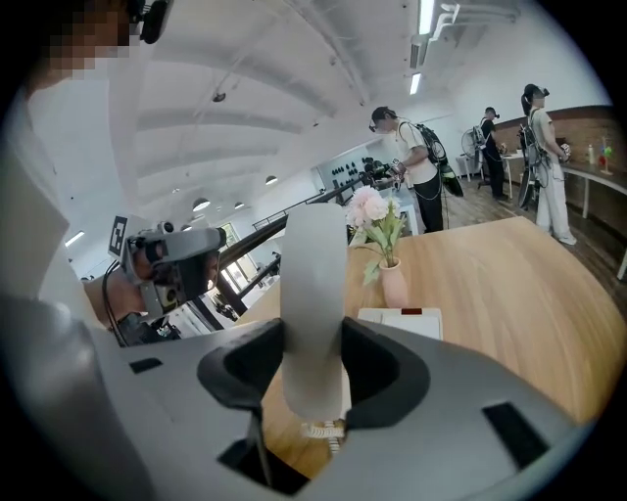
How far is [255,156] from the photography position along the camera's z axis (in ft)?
17.027

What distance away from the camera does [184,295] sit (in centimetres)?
17.2

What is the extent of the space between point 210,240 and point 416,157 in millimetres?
1622

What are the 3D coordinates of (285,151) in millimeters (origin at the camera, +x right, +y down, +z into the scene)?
(-1225, -4384, 5910)

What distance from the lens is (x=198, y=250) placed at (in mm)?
147

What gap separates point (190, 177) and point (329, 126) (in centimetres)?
538.4

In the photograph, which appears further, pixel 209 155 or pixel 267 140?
pixel 267 140

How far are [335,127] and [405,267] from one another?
21.136ft

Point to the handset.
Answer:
(313, 294)

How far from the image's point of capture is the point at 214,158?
12.443 feet

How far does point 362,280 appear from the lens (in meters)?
0.490

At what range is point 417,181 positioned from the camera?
121.0 cm

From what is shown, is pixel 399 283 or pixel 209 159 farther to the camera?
pixel 209 159

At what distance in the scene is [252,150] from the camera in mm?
4706

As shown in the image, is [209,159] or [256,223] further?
[256,223]

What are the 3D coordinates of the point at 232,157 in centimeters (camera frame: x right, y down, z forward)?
(-284.1, -324.3, 438.2)

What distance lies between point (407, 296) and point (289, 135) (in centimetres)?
678.5

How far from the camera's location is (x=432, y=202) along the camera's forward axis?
3.962 ft
